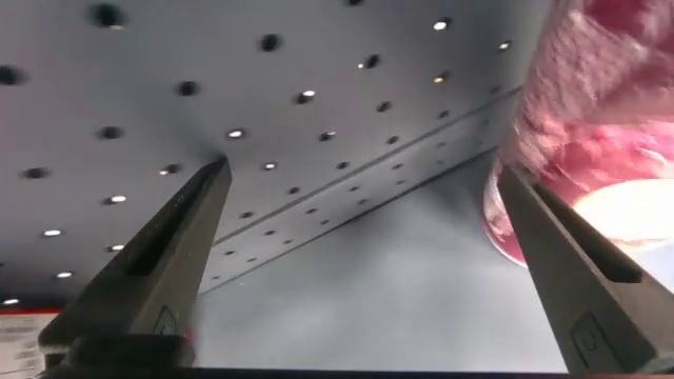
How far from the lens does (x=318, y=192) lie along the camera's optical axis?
0.564ft

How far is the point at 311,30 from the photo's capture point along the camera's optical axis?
0.090m

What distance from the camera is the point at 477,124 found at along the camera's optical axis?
17.5cm

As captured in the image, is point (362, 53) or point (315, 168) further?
point (315, 168)

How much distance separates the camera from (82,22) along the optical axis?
7.0cm

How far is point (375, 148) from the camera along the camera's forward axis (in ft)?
0.512

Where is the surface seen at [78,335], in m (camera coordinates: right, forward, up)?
(-0.049, 0.064, -0.027)

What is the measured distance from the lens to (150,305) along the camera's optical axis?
73 millimetres

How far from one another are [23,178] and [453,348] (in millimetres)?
195

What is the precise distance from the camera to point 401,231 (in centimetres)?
21.1

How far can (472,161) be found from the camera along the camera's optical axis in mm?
212

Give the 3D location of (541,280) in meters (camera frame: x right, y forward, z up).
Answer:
(0.059, 0.099, -0.026)

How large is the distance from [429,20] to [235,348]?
0.675ft

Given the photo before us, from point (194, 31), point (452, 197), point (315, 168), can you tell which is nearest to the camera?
point (194, 31)

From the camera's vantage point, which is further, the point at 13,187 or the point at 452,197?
the point at 452,197

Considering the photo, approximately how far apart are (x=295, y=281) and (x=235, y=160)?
0.374ft

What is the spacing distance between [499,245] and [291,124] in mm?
134
